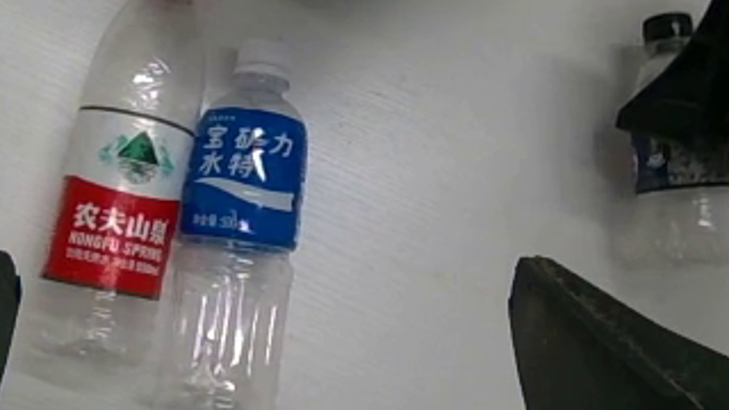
[request] Suppose a caption reads 'the blue-labelled bottle near (x=249, y=158) appears on the right side of the red-labelled bottle near (x=96, y=299)'. Is the caption correct?
[reply] Yes
[request] If you listed the objects in the order a Hebrew reader scans a line, which comes first, the blue-labelled bottle near (x=249, y=158) or the red-labelled bottle near (x=96, y=299)?
[reply] The blue-labelled bottle
